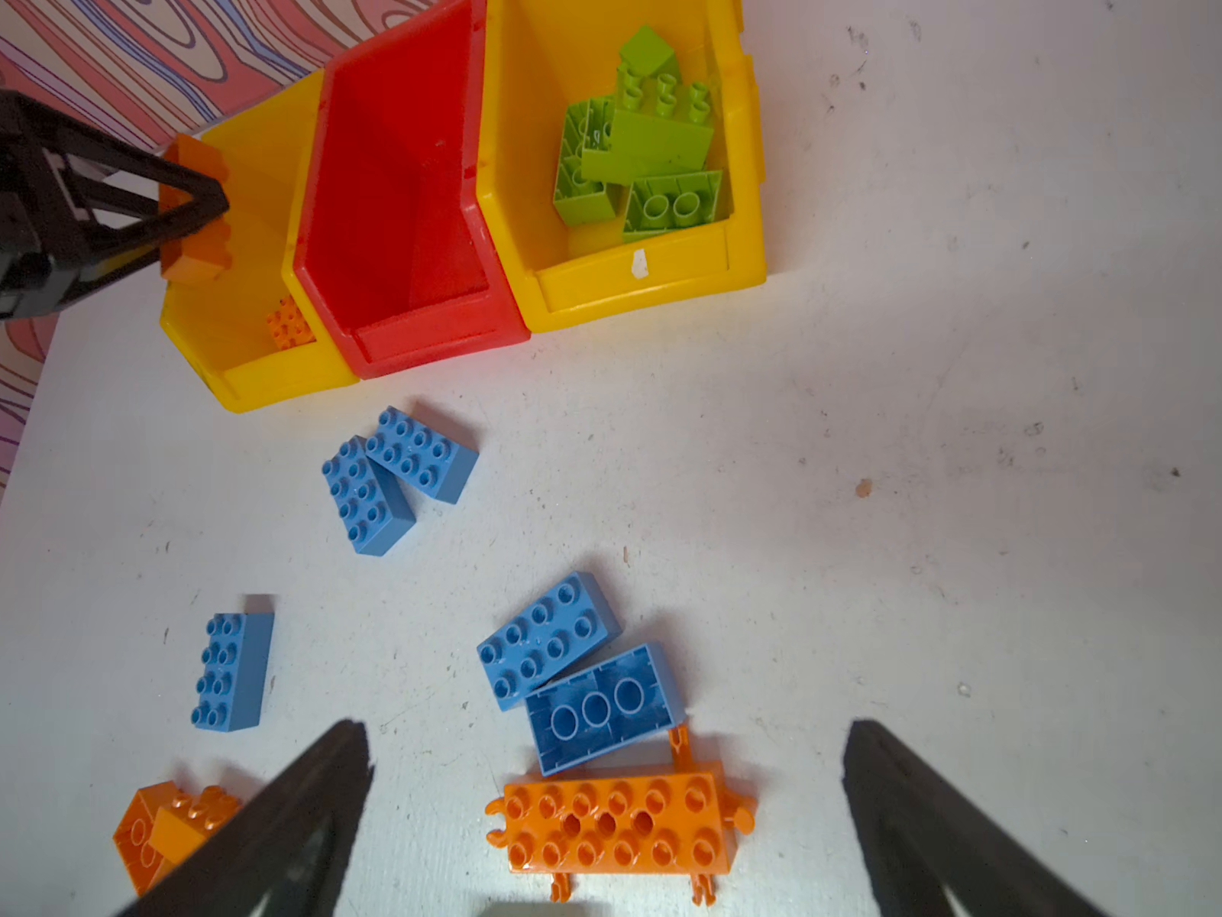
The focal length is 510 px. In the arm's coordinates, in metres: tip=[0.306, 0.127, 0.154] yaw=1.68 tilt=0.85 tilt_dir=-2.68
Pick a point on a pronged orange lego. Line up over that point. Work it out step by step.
Pronged orange lego: at (646, 826)
Going straight down, the gripper lands at: (733, 689)
Offset right in the picture ≈ -0.035 m
Offset up in the picture ≈ -0.048 m
Picture right, in the arm's axes = (cos(yaw), sin(yaw)) = (cos(1.68), sin(1.68)) = (-0.109, 0.994)
Picture up, in the arm's axes = (-sin(yaw), cos(yaw)) = (-0.994, -0.109)
Move = offset right × picture right + offset up × picture up = -0.035 × (-0.109, 0.994) + (-0.048) × (-0.994, -0.109) = (0.052, -0.030) m
Target = tip + move = (0.306, 0.127) + (0.052, -0.030) = (0.358, 0.097) m
Distance to move = √(0.052² + (-0.030)²) = 0.060 m
Lined up before moving (within 0.02 m)? 0.060 ≥ 0.02, so no
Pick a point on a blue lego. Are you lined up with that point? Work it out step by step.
Blue lego: at (570, 622)
Going straight down, the gripper lands at: (733, 689)
Offset right in the picture ≈ -0.070 m
Offset up in the picture ≈ 0.026 m
Picture right, in the arm's axes = (cos(yaw), sin(yaw)) = (cos(1.68), sin(1.68)) = (-0.109, 0.994)
Picture up, in the arm's axes = (-sin(yaw), cos(yaw)) = (-0.994, -0.109)
Move = offset right × picture right + offset up × picture up = -0.070 × (-0.109, 0.994) + 0.026 × (-0.994, -0.109) = (-0.018, -0.072) m
Target = tip + move = (0.306, 0.127) + (-0.018, -0.072) = (0.288, 0.055) m
Distance to move = √((-0.018)² + (-0.072)²) = 0.074 m
Lined up (within 0.02 m)? 0.074 ≥ 0.02, so no
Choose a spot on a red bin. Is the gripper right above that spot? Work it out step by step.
Red bin: at (396, 269)
Going straight down, the gripper lands at: (733, 689)
Offset right in the picture ≈ -0.200 m
Offset up in the picture ≈ 0.236 m
Picture right, in the arm's axes = (cos(yaw), sin(yaw)) = (cos(1.68), sin(1.68)) = (-0.109, 0.994)
Picture up, in the arm's axes = (-sin(yaw), cos(yaw)) = (-0.994, -0.109)
Move = offset right × picture right + offset up × picture up = -0.200 × (-0.109, 0.994) + 0.236 × (-0.994, -0.109) = (-0.213, -0.225) m
Target = tip + move = (0.306, 0.127) + (-0.213, -0.225) = (0.093, -0.098) m
Distance to move = √((-0.213)² + (-0.225)²) = 0.310 m
Lined up (within 0.02 m)? 0.310 ≥ 0.02, so no
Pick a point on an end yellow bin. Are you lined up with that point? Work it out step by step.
End yellow bin: at (580, 278)
Going straight down, the gripper lands at: (733, 689)
Offset right in the picture ≈ -0.055 m
Offset up in the picture ≈ 0.176 m
Picture right, in the arm's axes = (cos(yaw), sin(yaw)) = (cos(1.68), sin(1.68)) = (-0.109, 0.994)
Picture up, in the arm's axes = (-sin(yaw), cos(yaw)) = (-0.994, -0.109)
Move = offset right × picture right + offset up × picture up = -0.055 × (-0.109, 0.994) + 0.176 × (-0.994, -0.109) = (-0.169, -0.074) m
Target = tip + move = (0.306, 0.127) + (-0.169, -0.074) = (0.137, 0.053) m
Distance to move = √((-0.169)² + (-0.074)²) = 0.184 m
Lined up (within 0.02 m)? 0.184 ≥ 0.02, so no
